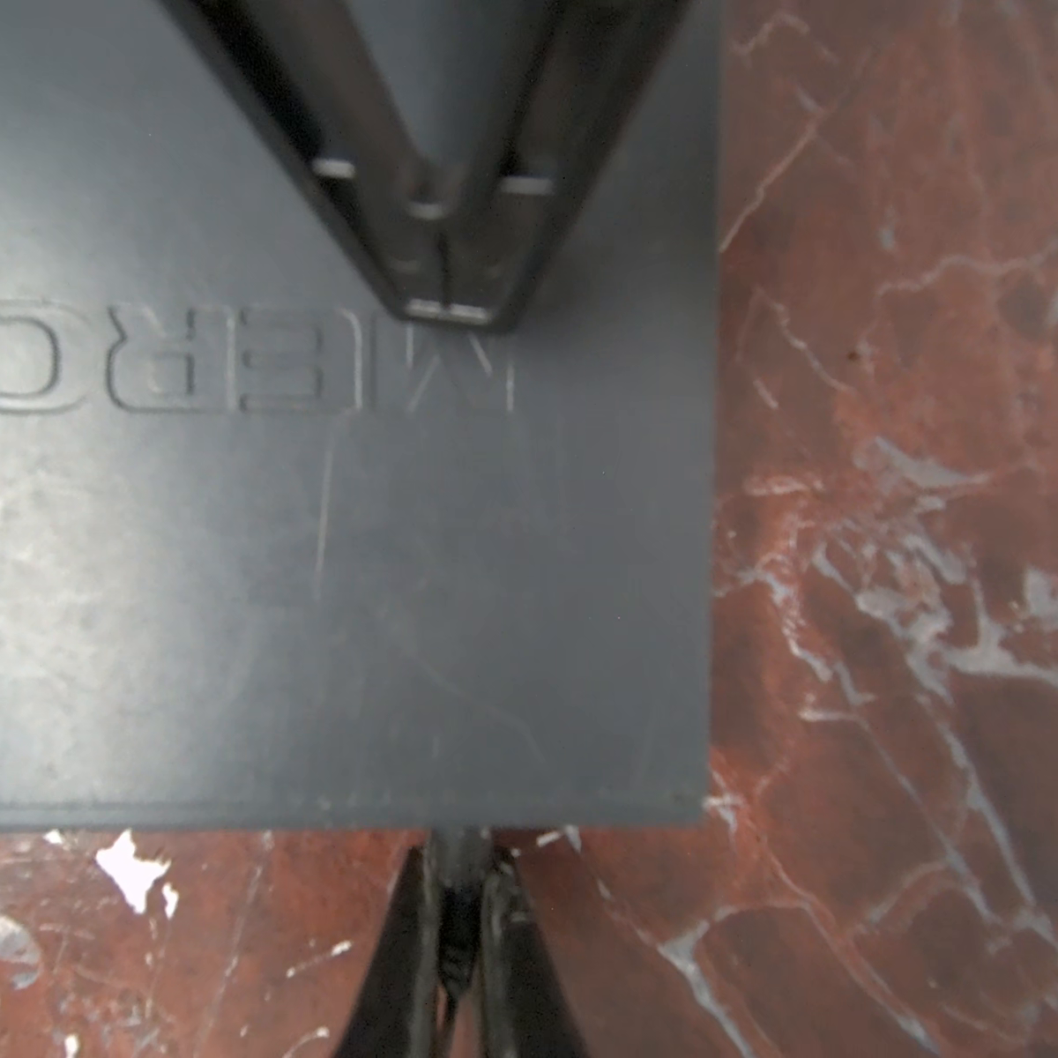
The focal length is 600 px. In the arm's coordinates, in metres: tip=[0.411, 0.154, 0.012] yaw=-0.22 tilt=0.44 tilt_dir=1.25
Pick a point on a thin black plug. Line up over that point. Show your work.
Thin black plug: at (456, 924)
Spot straight below the gripper: (444, 860)
Gap right in the picture ≈ 0.001 m
Gap up in the picture ≈ -0.002 m
Picture right, in the arm's axes = (cos(yaw), sin(yaw)) = (cos(-0.22), sin(-0.22)) = (0.976, -0.218)
Picture up, in the arm's axes = (-sin(yaw), cos(yaw)) = (0.218, 0.976)
Move = gap right * picture right + gap up * picture up = 0.001 * (0.976, -0.218) + (-0.002) * (0.218, 0.976) = (0.001, -0.002) m
Goal = tip + move = (0.411, 0.154) + (0.001, -0.002) = (0.412, 0.152) m
Length of the move = sqrt(0.001^2 + (-0.002)^2) = 0.002 m
Already lined up (within 0.02 m)? 0.002 < 0.02, so yes
